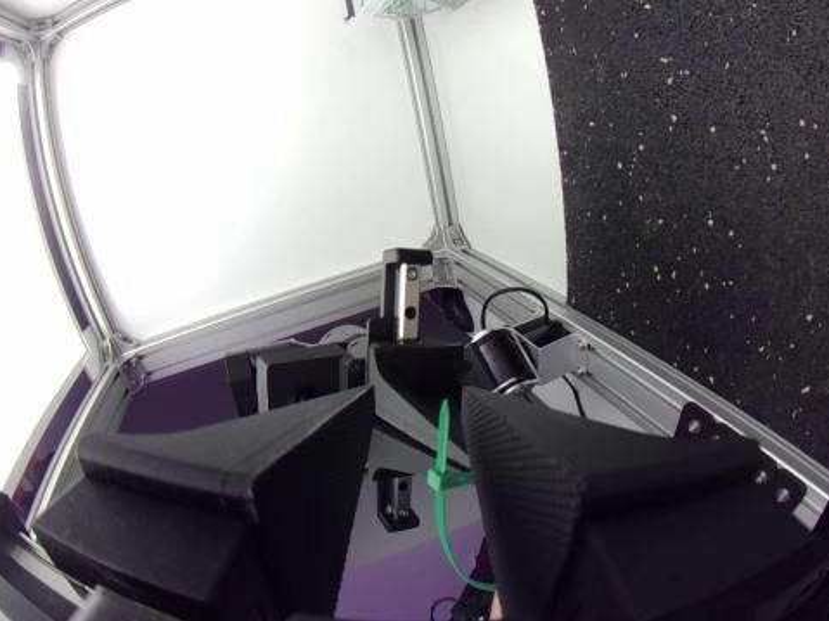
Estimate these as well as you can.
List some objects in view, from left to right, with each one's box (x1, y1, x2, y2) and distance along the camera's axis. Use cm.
black plastic bracket: [374, 469, 421, 533], 20.6 cm
black plastic bracket: [381, 249, 433, 318], 19.8 cm
black cylindrical motor: [469, 329, 538, 394], 44.7 cm

